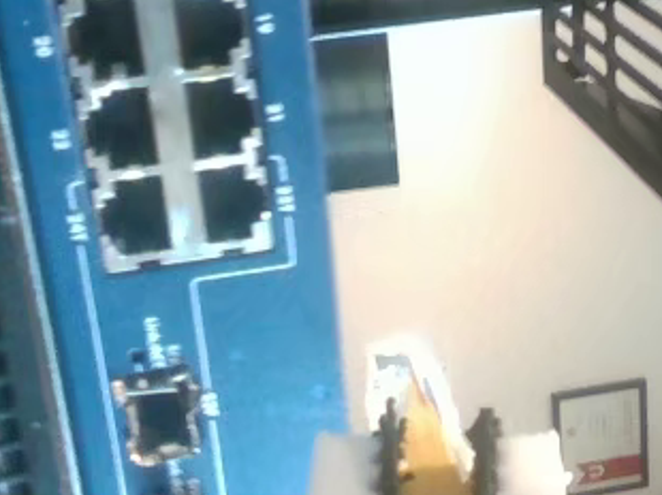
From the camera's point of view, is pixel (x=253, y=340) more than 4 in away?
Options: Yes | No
Yes
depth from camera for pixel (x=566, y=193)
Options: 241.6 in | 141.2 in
141.2 in
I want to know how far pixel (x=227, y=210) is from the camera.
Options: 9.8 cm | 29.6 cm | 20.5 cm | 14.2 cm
20.5 cm
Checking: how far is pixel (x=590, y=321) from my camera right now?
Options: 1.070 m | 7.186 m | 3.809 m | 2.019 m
3.809 m
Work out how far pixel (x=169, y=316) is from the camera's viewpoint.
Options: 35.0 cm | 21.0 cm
21.0 cm
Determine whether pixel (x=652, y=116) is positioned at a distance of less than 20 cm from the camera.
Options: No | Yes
No
